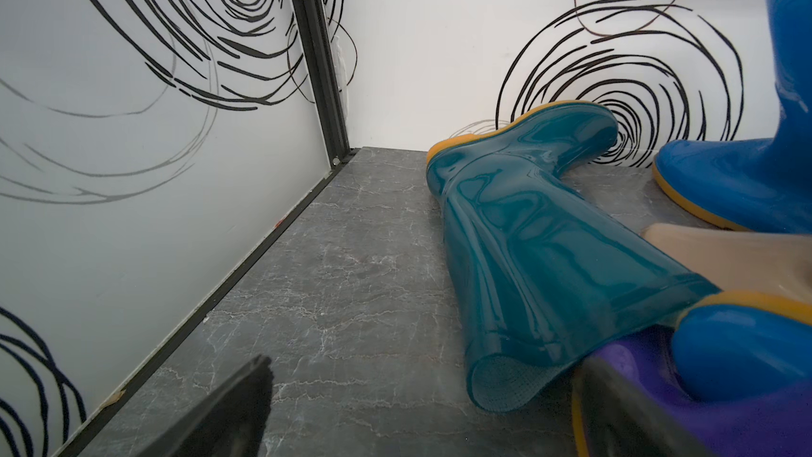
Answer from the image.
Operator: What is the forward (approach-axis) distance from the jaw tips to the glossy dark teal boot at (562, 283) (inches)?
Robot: 4 inches in the pointing direction.
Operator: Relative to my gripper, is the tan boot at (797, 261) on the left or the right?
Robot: My answer: right.
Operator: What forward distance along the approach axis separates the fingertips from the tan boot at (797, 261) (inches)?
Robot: About 4 inches.
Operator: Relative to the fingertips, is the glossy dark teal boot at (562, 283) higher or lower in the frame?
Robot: In the frame, the glossy dark teal boot at (562, 283) appears higher than the fingertips.
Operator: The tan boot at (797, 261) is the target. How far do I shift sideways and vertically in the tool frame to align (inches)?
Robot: To line the gripper up with the tan boot at (797, 261) in its own frame, it should move 10 inches to the right and 2 inches down.
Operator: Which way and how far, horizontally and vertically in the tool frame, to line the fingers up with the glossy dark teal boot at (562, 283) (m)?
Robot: You'd move 0.09 metres to the right and 0.06 metres down.
